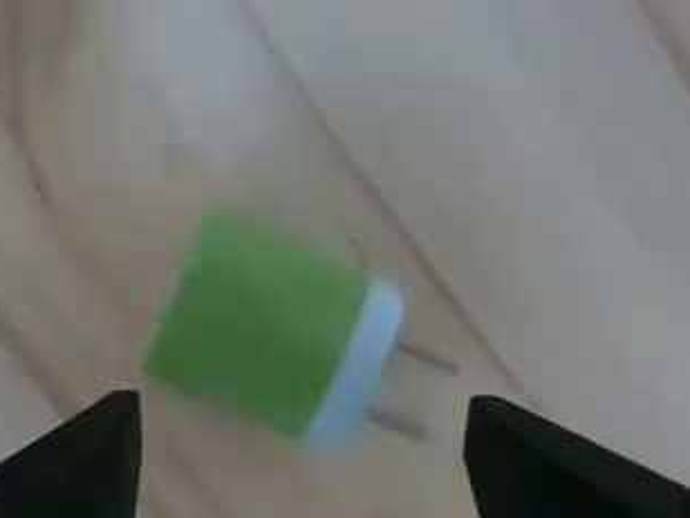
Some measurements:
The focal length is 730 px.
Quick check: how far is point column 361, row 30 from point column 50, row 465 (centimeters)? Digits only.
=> 10
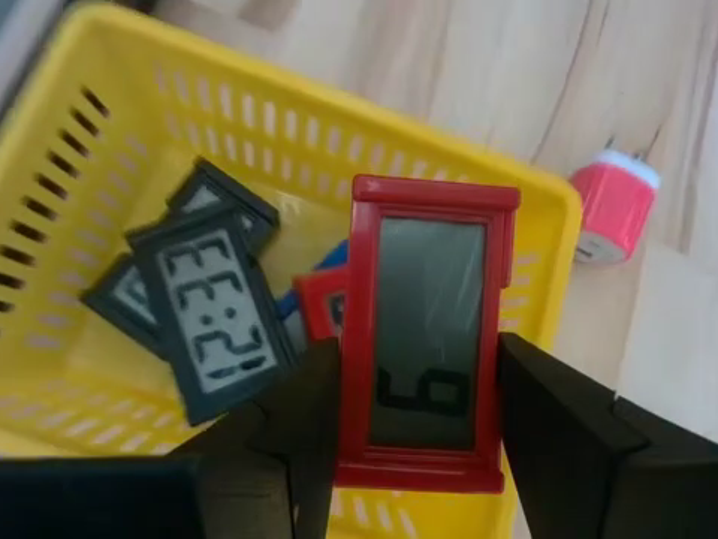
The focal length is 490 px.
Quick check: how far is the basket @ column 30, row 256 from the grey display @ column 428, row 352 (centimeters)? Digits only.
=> 12
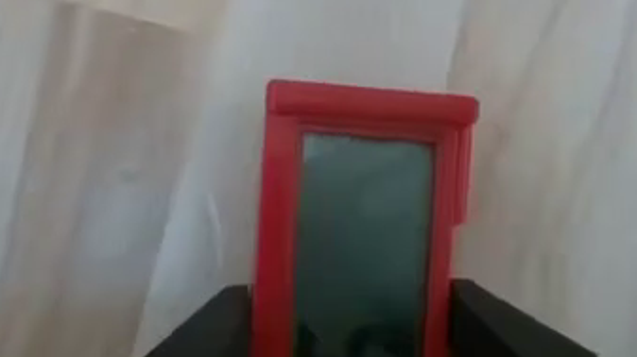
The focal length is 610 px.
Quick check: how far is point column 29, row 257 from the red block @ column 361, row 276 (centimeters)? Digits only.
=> 6
